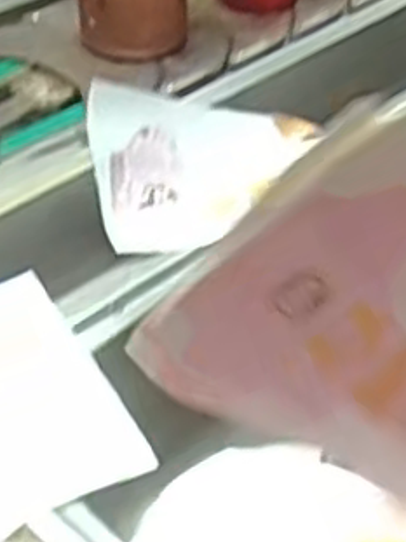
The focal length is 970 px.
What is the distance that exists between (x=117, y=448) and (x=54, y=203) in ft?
0.611

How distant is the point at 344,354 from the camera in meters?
0.373

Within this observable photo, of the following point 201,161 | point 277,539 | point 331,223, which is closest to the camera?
point 331,223

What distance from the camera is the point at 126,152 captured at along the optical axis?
25.96 inches

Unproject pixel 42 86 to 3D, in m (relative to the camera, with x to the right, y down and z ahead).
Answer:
(-0.119, -0.138, 0.748)

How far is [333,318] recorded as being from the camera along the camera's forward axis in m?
0.354

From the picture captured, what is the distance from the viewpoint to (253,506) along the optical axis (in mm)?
477

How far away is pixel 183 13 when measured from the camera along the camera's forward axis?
0.771 meters

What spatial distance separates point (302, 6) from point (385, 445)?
0.513 meters

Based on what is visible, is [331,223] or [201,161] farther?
[201,161]

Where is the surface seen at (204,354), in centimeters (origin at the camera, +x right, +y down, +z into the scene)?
(0.1, 2.9, 34.0)

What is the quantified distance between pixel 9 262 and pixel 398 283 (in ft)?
1.019

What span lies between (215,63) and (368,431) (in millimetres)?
429

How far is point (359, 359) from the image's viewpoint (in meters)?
0.376

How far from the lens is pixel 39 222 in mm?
616

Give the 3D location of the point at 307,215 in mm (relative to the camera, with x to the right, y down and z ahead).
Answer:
(34, -18, 313)

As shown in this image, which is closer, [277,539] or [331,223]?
[331,223]

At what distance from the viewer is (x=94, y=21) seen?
75.4 cm

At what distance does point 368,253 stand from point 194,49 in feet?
1.565

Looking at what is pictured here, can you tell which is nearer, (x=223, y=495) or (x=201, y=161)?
(x=223, y=495)

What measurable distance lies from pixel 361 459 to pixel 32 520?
17.2 centimetres

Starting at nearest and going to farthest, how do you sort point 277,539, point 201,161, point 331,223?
point 331,223 → point 277,539 → point 201,161

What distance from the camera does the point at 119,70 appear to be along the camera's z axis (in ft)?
2.449
